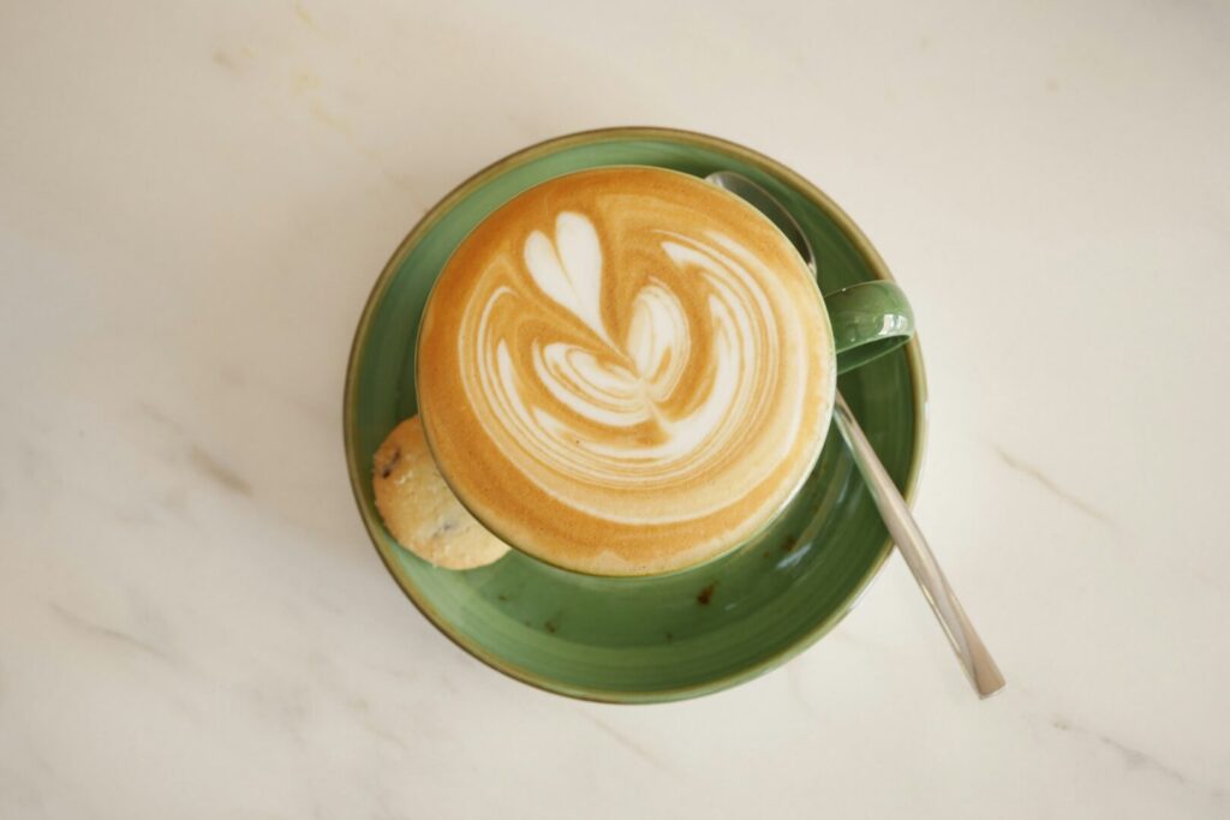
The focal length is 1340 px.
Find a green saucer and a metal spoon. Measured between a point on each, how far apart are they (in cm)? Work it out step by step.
Green saucer: at (639, 610), depth: about 36.4 cm
Metal spoon: at (882, 480), depth: about 34.9 cm
Difference in the image plane: about 7.2 cm
Depth difference = 36.4 - 34.9 = 1.5 cm
Total distance = sqrt(difference in the image plane^2 + depth difference^2) = sqrt(7.2^2 + 1.5^2) = 7.4 cm
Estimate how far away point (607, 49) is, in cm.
39.3
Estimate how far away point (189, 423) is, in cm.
38.9
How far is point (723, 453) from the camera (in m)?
0.306
